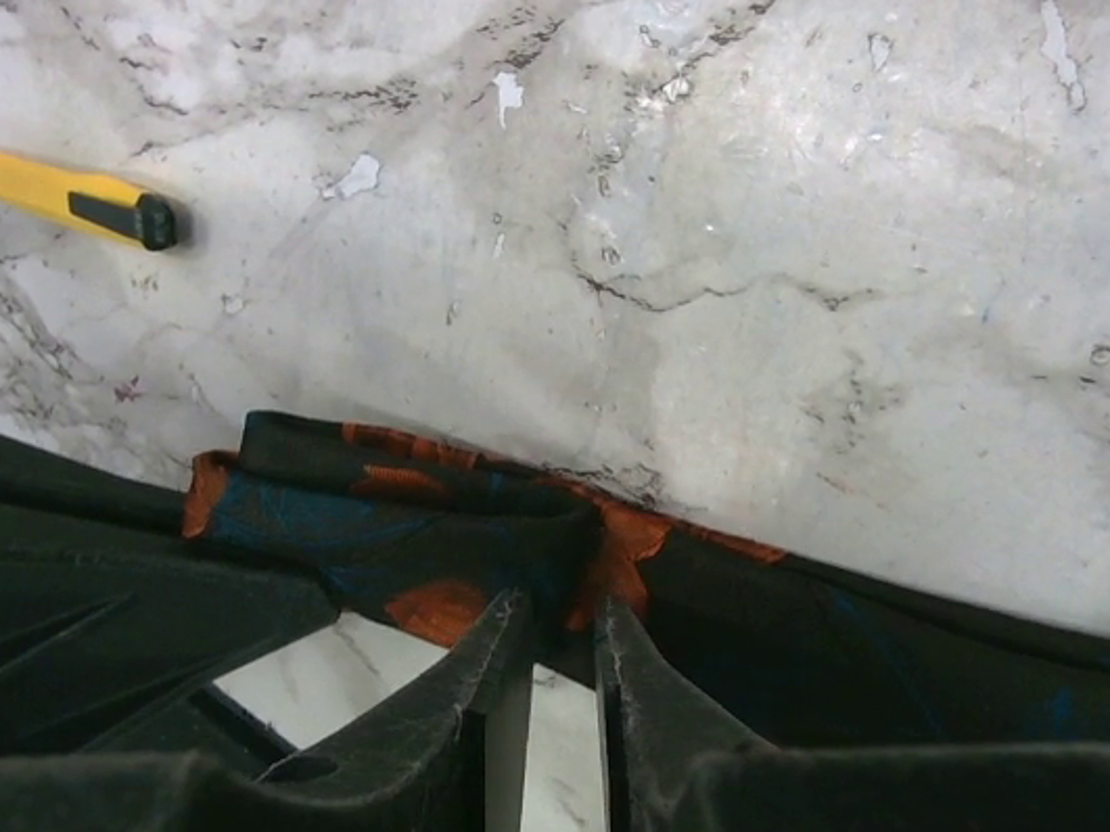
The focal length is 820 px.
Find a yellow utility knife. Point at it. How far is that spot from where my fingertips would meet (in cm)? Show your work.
Where the fingertips would meet: pixel (561, 615), depth ≈ 14.9 cm
Yellow utility knife: pixel (97, 203), depth ≈ 20.6 cm
Forward = object depth - fingertip depth = 20.6 - 14.9 = 5.7 cm
Right of the fingertips ≈ -12.1 cm
Down from the fingertips ≈ -9.7 cm
Straight-line distance = √(forward² + right² + down²) = √(5.7² + (-12.1)² + (-9.7)²) = 16.5 cm
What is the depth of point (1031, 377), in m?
0.118
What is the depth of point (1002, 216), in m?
0.116
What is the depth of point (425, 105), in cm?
16.3
